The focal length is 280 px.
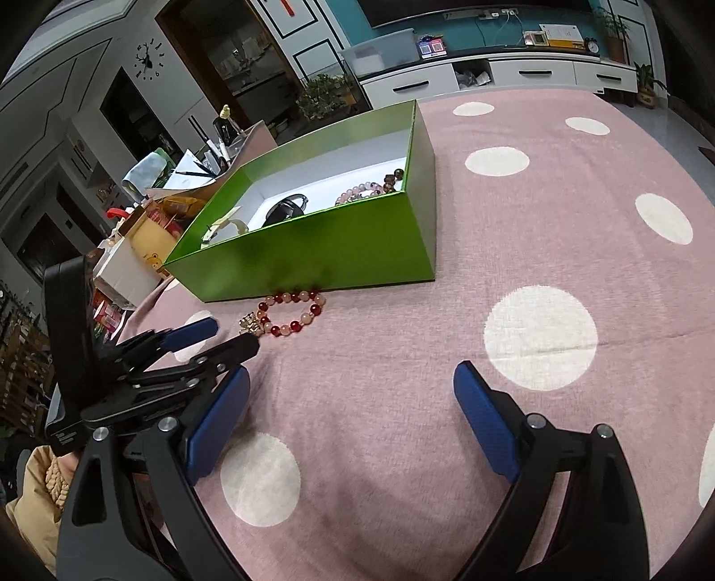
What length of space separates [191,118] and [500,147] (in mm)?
2996

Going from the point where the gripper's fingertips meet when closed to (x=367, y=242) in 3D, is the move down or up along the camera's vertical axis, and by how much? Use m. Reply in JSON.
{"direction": "up", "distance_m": 0.066}

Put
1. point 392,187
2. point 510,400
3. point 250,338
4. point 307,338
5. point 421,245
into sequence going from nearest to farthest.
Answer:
point 510,400 < point 421,245 < point 250,338 < point 307,338 < point 392,187

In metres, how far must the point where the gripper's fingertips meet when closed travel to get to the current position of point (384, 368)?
0.038

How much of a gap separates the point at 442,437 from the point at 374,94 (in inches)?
73.75

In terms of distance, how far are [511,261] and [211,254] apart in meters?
0.235

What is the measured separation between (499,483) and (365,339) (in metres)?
0.122

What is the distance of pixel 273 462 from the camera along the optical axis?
0.484 feet

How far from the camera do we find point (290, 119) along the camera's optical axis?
314.7 cm

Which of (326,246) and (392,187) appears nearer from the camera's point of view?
(326,246)

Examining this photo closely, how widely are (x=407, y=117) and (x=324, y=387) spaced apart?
287mm

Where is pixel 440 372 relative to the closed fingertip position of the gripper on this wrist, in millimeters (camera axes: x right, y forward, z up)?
(48, 16, -9)

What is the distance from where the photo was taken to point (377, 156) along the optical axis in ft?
1.035

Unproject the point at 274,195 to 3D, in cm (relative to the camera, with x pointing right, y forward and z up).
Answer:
(-12.4, 40.0, 14.8)

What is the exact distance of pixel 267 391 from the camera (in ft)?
0.607

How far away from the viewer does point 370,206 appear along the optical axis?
14.4cm

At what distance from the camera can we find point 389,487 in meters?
0.115

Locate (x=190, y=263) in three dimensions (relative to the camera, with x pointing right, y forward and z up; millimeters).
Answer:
(-157, 231, 26)

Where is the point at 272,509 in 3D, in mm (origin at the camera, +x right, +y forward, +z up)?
(-51, 125, -136)

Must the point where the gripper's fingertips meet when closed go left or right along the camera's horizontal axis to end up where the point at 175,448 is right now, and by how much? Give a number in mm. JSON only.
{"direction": "left", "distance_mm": 55}

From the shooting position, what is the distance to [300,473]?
13.7 cm

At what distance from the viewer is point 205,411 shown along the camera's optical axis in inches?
3.08

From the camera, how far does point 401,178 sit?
27.7 cm

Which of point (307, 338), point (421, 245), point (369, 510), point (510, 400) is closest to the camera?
point (510, 400)

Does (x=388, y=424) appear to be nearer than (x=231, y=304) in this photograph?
Yes

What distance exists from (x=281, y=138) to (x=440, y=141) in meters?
3.042

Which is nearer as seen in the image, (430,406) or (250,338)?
(430,406)
